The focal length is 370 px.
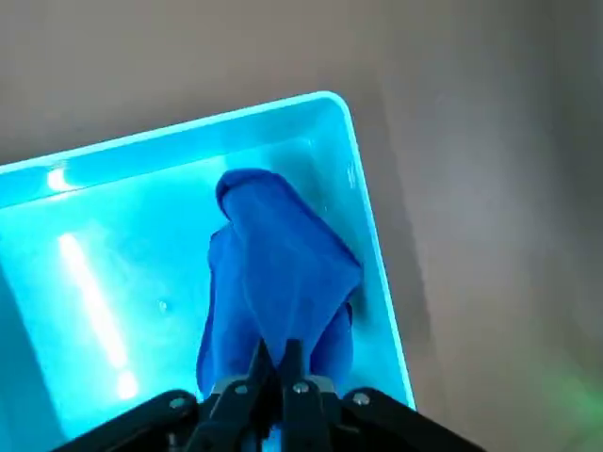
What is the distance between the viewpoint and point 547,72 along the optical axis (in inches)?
13.33

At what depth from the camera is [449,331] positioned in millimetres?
348

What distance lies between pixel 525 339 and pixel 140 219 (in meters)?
0.38

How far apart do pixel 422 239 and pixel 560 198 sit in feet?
0.48

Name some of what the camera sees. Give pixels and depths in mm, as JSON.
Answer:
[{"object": "box", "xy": [113, 245], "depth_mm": 294}]

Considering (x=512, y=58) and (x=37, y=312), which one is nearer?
(x=37, y=312)

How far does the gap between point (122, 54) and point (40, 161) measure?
0.456 feet

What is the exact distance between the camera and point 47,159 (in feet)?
0.64

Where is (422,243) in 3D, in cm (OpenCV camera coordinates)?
(11.0, 1.5, 33.6)

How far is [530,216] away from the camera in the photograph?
0.35 meters

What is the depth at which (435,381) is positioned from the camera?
0.35 m

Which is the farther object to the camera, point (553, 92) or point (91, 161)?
point (553, 92)

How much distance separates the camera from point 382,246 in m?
0.33

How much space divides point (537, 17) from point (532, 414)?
0.39 meters

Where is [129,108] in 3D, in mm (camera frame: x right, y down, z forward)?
(-139, -95, 291)

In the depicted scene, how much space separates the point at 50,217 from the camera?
0.29 m

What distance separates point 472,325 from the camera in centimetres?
35.1

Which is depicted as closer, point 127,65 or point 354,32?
point 127,65
